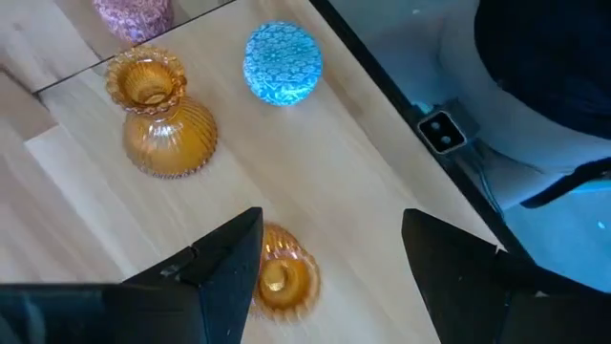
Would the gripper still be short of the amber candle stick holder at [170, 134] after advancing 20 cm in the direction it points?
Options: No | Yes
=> No
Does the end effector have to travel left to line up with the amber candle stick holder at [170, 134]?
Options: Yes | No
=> Yes
